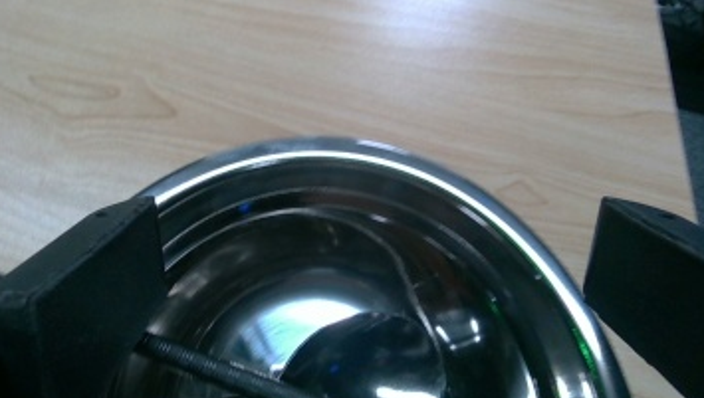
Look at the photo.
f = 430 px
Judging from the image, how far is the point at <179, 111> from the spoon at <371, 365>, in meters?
Around 0.123 m.

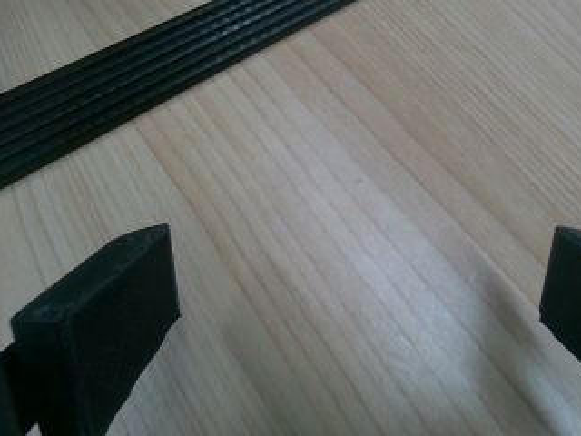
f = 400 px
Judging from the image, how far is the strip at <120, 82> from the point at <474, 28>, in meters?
Around 0.134 m.

